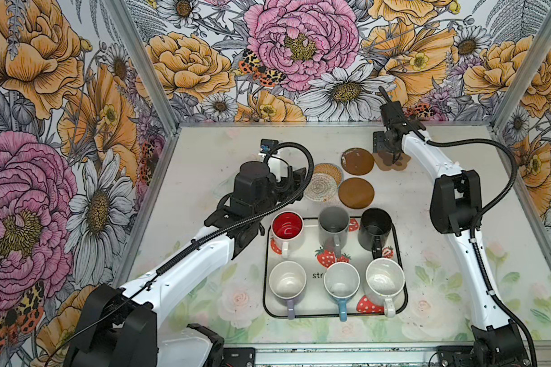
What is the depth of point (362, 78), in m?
1.139
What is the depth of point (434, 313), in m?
0.829
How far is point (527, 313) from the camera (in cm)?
82.8
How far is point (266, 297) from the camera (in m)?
0.834
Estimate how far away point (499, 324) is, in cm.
67.0
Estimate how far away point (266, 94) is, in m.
1.190
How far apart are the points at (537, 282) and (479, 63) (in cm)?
66.4
